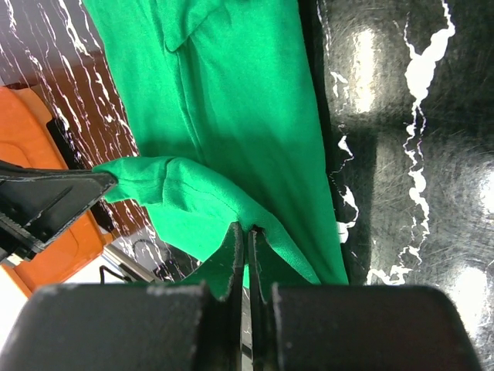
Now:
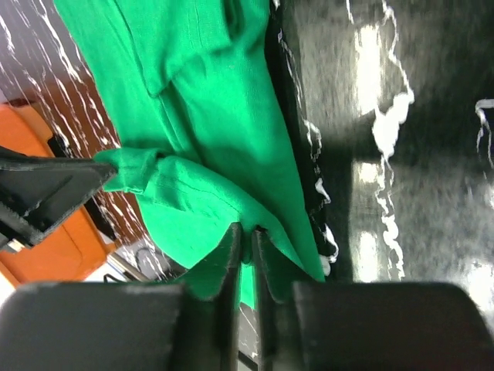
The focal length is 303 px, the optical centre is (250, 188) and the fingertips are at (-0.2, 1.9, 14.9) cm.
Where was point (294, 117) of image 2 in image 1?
[320, 68]
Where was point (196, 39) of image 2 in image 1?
out of view
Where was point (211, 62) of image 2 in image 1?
[238, 7]
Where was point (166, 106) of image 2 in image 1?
[181, 65]
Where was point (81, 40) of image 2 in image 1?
[92, 5]
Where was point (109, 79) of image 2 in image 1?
[120, 46]
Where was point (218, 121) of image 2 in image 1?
[237, 80]
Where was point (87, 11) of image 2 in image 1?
out of view
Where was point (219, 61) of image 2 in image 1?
[248, 4]
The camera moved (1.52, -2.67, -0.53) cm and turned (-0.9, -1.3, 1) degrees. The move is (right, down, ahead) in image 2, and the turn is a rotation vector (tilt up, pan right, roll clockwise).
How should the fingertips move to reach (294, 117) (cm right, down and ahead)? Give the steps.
In image 1: (320, 68)
Lens distortion: small
With the camera's turn undone = (320, 68) rotated by (0.9, 1.3, -1) degrees = (326, 61)
Parallax in y = 61 − 117 = -56 px
Pixels from centre = 61 − 188 = -127 px
Depth = (focal length × move down − pixels from centre × move ahead) / parallax = (303 × (-2.67) − (-127) × (-0.53)) / (-56) = (-809.01 − 67.31) / (-56) = -876.32 / (-56) = 15.6 cm
Right of the camera = (x − centre x) × depth / focal length = (294 − 250) × 15.6 / 303 = 2.3 cm
Down from the camera = (y − centre y) × depth / focal length = (117 − 188) × 15.6 / 303 = -3.7 cm
From the fingertips = (right, down, depth) − fingertips = (2.3, -3.7, 15.6) − (-0.2, 1.9, 14.9) = (2.5, -5.6, 0.7) cm
Between the fingers? no
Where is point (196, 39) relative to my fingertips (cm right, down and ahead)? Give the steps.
In image 1: out of view, so can't triangulate
Estimated depth ≈ 14.4 cm
Right of the camera = (x − centre x) × depth / focal length = (196 − 250) × 14.4 / 303 = -2.6 cm
Down from the camera = (y − centre y) × depth / focal length = (39 − 188) × 14.4 / 303 = -7.1 cm
From the fingertips = (right, down, depth) − fingertips = (-2.6, -7.1, 14.4) − (-0.2, 1.9, 14.9) = (-2.4, -9.0, -0.5) cm
Between the fingers? no
